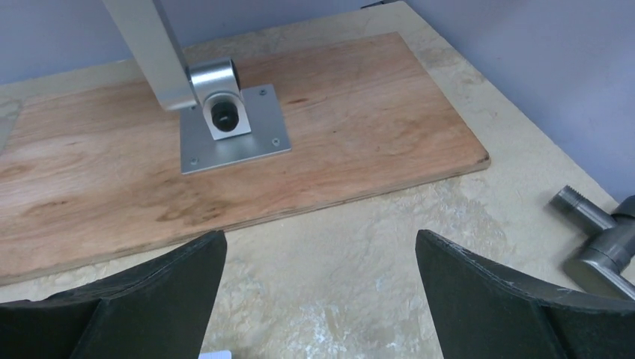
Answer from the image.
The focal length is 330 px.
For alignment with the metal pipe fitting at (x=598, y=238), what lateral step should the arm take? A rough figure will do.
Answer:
right: 199 millimetres
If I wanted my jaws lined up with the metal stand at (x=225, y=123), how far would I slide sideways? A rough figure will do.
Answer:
left: 82 millimetres
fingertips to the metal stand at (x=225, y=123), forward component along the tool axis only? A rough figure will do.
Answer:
146 millimetres
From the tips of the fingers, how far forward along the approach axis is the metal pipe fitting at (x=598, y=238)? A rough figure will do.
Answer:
47 millimetres
